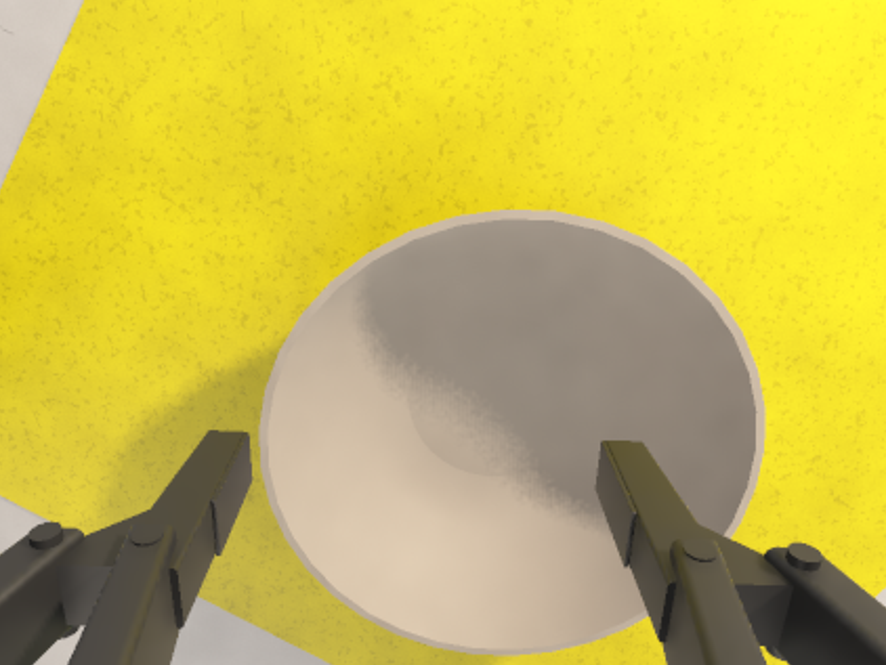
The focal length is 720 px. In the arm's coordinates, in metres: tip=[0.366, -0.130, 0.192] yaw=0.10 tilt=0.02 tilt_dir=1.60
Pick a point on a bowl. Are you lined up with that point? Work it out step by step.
Bowl: at (500, 424)
Spot straight below the gripper: (427, 276)
Error right in the picture ≈ 0.031 m
Error up in the picture ≈ -0.068 m
Picture right, in the arm's axes = (cos(yaw), sin(yaw)) = (cos(0.10), sin(0.10)) = (0.995, 0.100)
Picture up, in the arm's axes = (-sin(yaw), cos(yaw)) = (-0.100, 0.995)
Move = error right × picture right + error up × picture up = 0.031 × (0.995, 0.100) + (-0.068) × (-0.100, 0.995) = (0.038, -0.065) m
Target = tip + move = (0.366, -0.130) + (0.038, -0.065) = (0.404, -0.195) m
Length of the move = √(0.038² + (-0.065)²) = 0.075 m
Lined up (within 0.02 m)? 0.075 ≥ 0.02, so no
